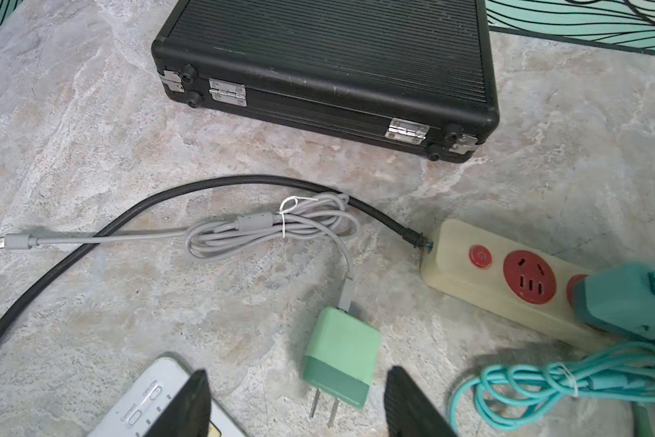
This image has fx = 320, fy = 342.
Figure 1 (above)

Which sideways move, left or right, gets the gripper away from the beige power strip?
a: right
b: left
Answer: b
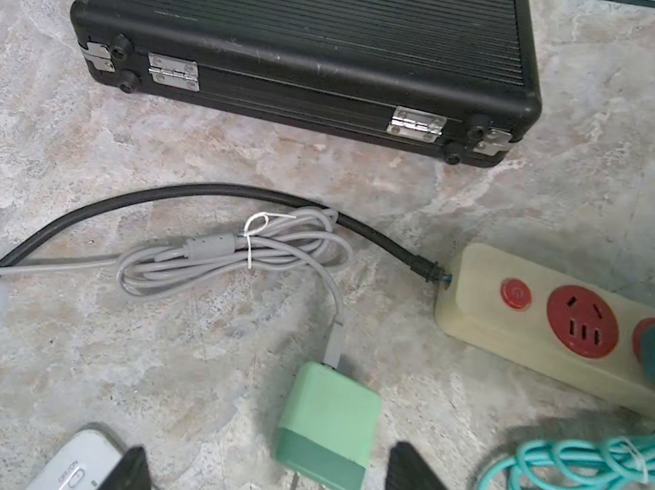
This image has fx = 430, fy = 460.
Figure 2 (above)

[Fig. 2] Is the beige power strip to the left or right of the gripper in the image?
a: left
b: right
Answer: b
